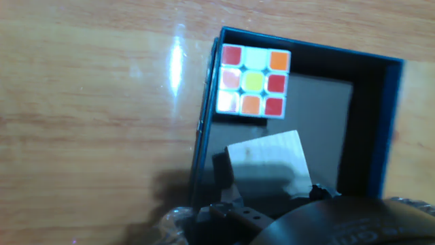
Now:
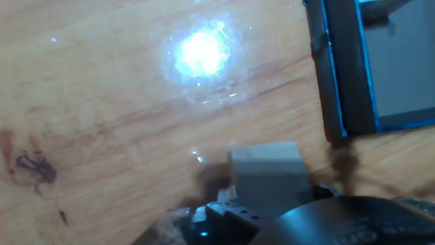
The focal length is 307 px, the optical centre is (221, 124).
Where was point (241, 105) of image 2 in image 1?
[130, 144]
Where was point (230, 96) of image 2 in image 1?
[125, 133]
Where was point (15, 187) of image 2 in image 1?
out of view
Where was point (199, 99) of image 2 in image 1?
[95, 125]
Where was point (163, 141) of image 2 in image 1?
[48, 149]
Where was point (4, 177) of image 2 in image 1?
out of view
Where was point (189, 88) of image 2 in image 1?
[91, 113]
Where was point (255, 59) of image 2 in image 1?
[158, 111]
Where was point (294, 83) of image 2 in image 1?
[182, 142]
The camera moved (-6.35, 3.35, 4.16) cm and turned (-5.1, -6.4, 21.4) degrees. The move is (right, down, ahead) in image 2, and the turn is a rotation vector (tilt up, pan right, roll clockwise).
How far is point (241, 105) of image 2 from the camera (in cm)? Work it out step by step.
In image 1: (130, 144)
Lens distortion: small
Without the rotation = (130, 144) rotated by (5.1, 6.4, -21.4) degrees = (174, 142)
Shift in x = 174 - 241 = -67 px
Pixels from centre = 174 - 221 = -47 px
Depth = (focal length * move right - pixels from centre * move ahead) / shift = (307 * (-6.35) - (-47) * 4.16) / (-67) = (-1949.45 - (-195.52)) / (-67) = -1753.93 / (-67) = 26.2 cm
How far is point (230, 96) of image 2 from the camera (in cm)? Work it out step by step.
In image 1: (125, 133)
Lens distortion: small
Without the rotation = (125, 133) rotated by (5.1, 6.4, -21.4) degrees = (166, 134)
Shift in x = 166 - 230 = -64 px
Pixels from centre = 166 - 221 = -55 px
Depth = (focal length * move right - pixels from centre * move ahead) / shift = (307 * (-6.35) - (-55) * 4.16) / (-64) = (-1949.45 - (-228.8)) / (-64) = -1720.65 / (-64) = 26.9 cm
